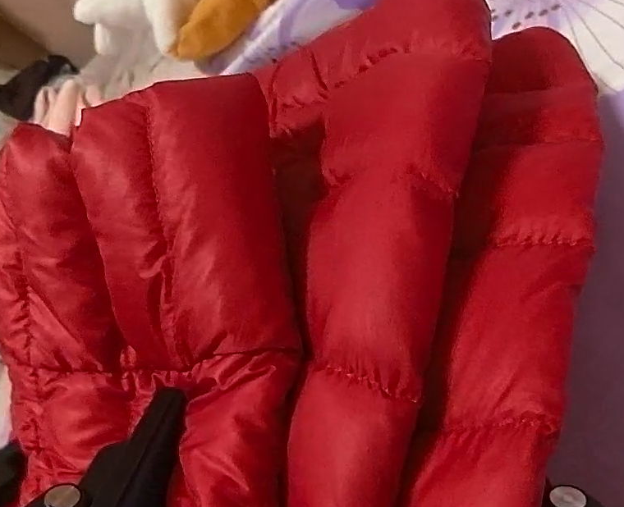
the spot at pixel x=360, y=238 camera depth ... 3.6 in
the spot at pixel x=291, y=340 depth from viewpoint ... 4.0 in
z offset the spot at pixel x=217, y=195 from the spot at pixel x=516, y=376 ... 1.1 in
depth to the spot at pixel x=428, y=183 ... 3.6 in
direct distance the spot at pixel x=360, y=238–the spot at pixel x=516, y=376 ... 1.5 in
